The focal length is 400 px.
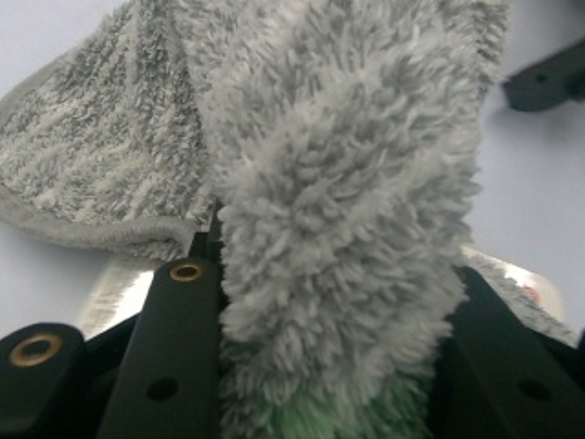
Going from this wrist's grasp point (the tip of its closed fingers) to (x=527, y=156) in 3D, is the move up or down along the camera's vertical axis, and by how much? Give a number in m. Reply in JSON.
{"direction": "up", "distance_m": 0.026}

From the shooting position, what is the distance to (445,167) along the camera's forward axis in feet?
0.23

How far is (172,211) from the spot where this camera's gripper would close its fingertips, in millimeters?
37

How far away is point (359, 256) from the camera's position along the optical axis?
0.07 metres

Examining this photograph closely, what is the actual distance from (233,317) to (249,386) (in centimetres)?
1.2

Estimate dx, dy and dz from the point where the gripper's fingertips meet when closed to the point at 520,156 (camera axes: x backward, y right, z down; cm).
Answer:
(-4.0, 8.1, -2.5)

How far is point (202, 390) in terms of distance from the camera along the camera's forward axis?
5.1 centimetres

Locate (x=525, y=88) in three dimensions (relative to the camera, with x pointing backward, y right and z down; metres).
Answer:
(-0.143, 0.081, -0.046)

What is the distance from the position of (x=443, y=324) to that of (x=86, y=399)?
5.9 centimetres

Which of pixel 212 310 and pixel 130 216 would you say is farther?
pixel 130 216

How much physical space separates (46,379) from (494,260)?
0.13 meters

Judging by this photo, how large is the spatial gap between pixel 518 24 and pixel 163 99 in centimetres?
15.4

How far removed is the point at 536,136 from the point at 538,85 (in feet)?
0.07

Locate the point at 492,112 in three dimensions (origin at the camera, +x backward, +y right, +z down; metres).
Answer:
(-0.157, 0.077, -0.041)

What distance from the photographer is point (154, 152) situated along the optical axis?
116 millimetres

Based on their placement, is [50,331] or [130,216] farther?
[130,216]

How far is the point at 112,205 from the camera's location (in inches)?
4.16

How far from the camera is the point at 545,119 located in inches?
6.24

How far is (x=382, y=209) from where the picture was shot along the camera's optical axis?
6.8 centimetres

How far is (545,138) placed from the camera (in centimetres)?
15.6

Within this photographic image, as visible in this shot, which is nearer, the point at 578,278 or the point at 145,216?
the point at 145,216

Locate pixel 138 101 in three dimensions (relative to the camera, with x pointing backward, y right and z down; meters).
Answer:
(-0.121, -0.048, -0.037)

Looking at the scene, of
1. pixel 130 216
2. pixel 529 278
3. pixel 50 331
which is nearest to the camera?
pixel 50 331

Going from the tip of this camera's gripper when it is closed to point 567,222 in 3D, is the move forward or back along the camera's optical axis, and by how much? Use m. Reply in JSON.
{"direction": "forward", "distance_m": 0.033}

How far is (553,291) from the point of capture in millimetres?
135

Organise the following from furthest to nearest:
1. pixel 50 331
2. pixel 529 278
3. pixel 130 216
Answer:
pixel 529 278, pixel 130 216, pixel 50 331

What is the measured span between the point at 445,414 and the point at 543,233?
10.3 cm
